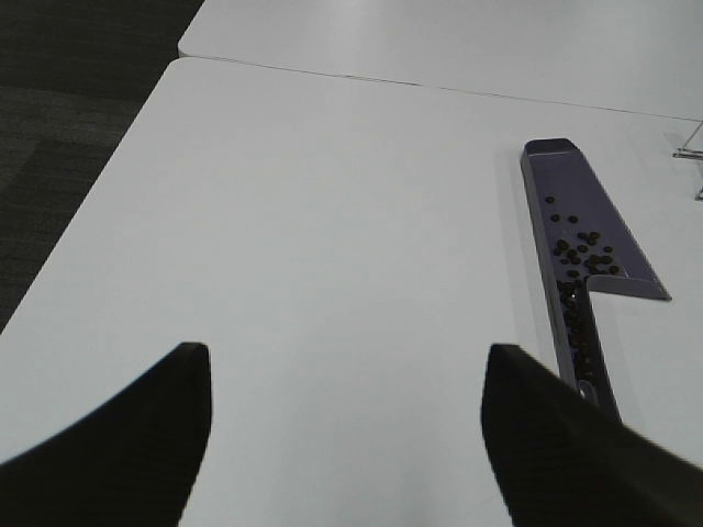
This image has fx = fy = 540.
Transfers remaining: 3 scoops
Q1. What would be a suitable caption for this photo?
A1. A dark tray holding small brown beans sits on a white table in front of two black gripper fingers.

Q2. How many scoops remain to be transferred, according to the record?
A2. According to the record, 3 scoops remain to be transferred.

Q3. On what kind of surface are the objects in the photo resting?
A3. The objects are resting on a plain white tabletop.

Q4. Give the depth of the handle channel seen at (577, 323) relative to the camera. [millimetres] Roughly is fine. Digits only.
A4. 429

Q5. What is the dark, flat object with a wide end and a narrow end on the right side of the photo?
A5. A tray with a narrow channel

